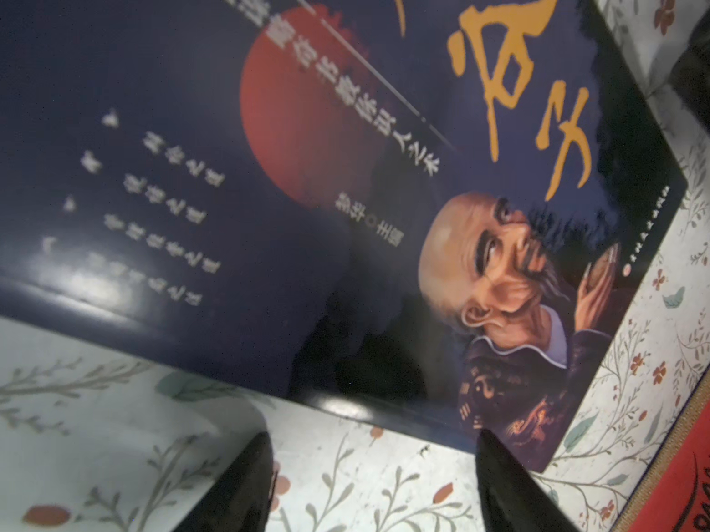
The gap from the gripper tips to the navy book at (x=217, y=189) is around eighty-one millimetres.
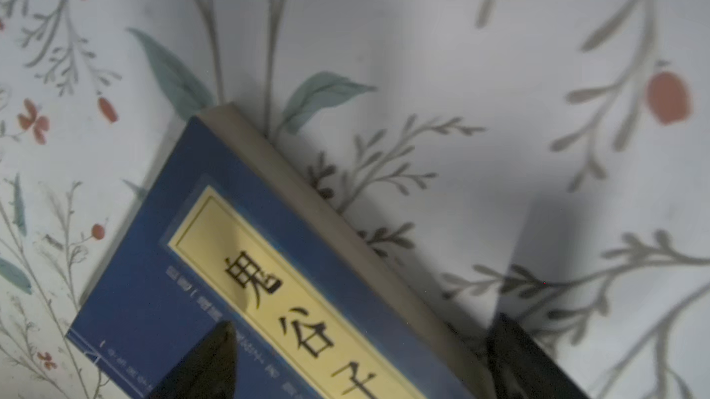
The gap from the gripper tips to the blue book at (x=155, y=313) is around seventy-three millimetres.
